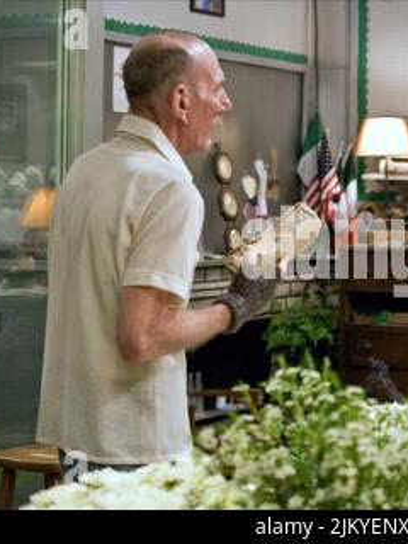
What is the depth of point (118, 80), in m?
6.828
